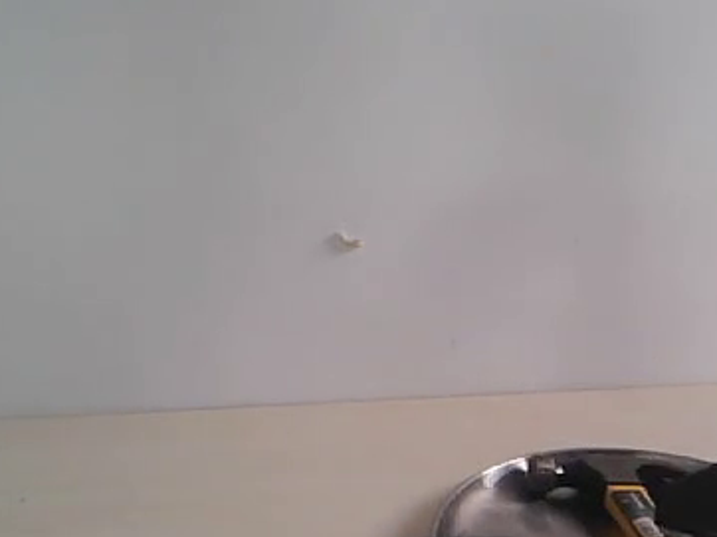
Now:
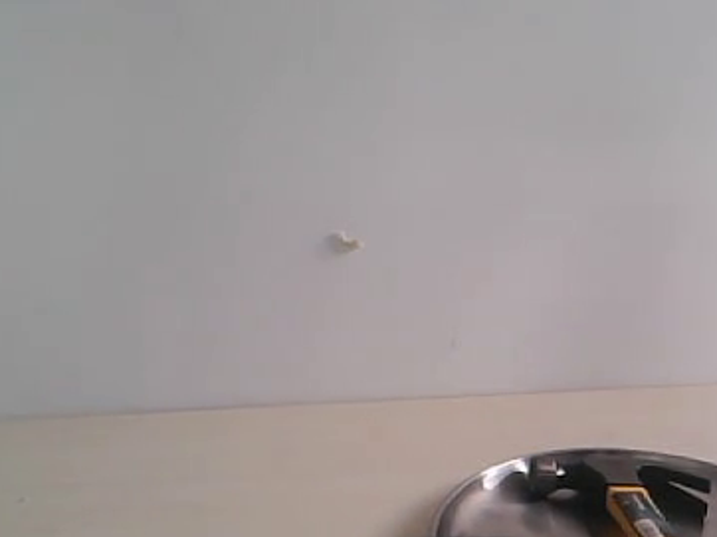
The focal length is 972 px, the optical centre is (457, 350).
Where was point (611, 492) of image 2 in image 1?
[609, 491]
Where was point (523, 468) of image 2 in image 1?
[523, 467]
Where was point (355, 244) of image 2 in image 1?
[355, 244]
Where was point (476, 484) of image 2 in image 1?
[477, 483]
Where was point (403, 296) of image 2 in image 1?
[402, 295]
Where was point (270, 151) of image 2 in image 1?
[269, 150]
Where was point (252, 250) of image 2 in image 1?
[251, 250]
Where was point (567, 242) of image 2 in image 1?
[566, 242]
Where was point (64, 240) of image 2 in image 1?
[63, 240]
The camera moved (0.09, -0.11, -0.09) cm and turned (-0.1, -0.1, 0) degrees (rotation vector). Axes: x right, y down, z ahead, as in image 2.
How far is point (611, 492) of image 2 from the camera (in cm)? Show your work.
Match in image 1: (609, 491)
Lens distortion: small
Corrected for the turn = (609, 491) rotated by (0.1, 0.1, 0) degrees = (611, 489)
Disparity in y = 489 − 492 = -3 px, too small to triangulate
Estimated depth ≈ 58.4 cm
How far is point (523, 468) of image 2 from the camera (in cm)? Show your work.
Match in image 1: (523, 467)
Lens distortion: small
Corrected for the turn = (523, 467) rotated by (0.1, 0.1, 0) degrees = (525, 465)
Disparity in y = 465 − 468 = -3 px, too small to triangulate
Estimated depth ≈ 63.0 cm
